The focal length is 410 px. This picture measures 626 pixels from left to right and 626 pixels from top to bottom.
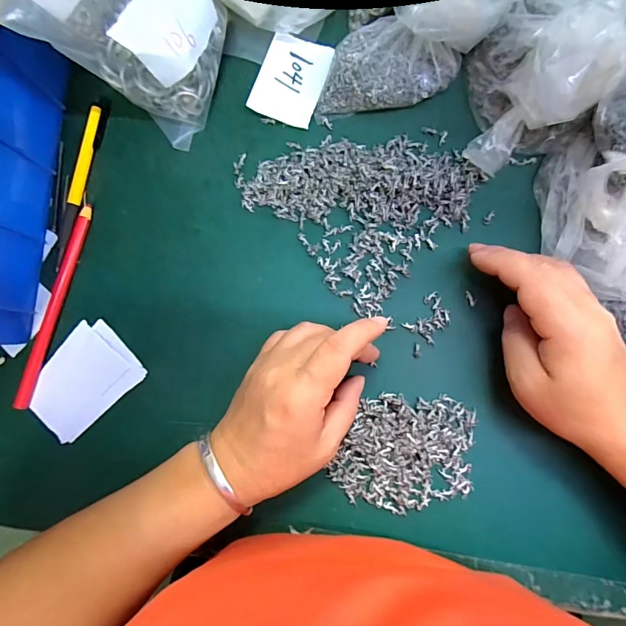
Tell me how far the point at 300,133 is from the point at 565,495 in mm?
324

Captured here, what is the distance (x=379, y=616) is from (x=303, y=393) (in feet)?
0.353

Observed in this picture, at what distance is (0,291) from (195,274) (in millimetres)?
139

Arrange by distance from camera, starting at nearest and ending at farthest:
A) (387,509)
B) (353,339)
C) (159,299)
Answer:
(353,339) < (387,509) < (159,299)

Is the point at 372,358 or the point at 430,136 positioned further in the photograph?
the point at 430,136

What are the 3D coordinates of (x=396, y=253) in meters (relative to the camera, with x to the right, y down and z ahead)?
(0.062, -0.044, 0.304)

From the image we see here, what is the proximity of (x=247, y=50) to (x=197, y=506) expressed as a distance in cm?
32.9

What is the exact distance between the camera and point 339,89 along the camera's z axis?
0.998 feet

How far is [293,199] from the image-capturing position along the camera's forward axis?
0.308 meters

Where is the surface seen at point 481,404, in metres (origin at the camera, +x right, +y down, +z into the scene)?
(0.118, 0.064, 0.287)

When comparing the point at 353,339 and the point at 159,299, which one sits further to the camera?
the point at 159,299

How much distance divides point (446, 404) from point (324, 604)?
0.150 meters

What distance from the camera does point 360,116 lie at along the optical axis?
32.0cm

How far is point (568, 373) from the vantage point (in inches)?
8.85

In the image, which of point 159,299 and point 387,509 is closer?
point 387,509

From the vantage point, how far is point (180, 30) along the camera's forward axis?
0.889 ft

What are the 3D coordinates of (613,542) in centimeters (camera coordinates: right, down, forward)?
(20.1, 15.4, 27.5)

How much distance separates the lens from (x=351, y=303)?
301mm

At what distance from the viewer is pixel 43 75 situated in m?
0.302

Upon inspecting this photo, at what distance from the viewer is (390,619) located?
0.603ft

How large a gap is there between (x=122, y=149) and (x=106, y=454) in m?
0.236

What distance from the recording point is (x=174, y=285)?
31.2 centimetres

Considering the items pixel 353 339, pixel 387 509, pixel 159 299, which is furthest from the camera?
pixel 159 299
